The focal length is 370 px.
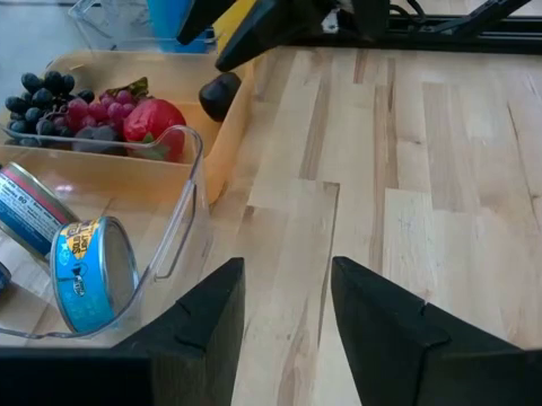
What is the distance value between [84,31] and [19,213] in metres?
0.297

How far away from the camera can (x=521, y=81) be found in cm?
47.0

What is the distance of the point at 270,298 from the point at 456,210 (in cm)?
19.3

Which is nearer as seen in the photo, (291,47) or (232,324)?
(232,324)

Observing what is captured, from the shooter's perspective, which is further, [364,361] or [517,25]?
[517,25]

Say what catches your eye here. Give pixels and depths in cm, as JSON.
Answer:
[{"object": "red fruit", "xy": [153, 118], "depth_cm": 37.0}]

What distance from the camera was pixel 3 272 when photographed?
0.282 metres

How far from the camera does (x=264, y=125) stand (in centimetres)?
44.5

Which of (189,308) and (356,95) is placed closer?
(189,308)

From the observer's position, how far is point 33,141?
356 millimetres

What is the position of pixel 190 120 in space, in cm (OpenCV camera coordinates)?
(-10.1, -10.3, 45.2)

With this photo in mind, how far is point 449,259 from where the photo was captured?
31.2cm

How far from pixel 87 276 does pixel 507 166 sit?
39.7 cm

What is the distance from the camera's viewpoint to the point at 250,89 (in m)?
0.426

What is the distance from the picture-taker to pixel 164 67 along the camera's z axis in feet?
1.476

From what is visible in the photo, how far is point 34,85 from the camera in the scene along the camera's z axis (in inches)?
14.79

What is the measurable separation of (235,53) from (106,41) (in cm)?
29.5

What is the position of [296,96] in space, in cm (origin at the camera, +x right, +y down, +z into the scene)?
(3.3, -13.9, 48.0)
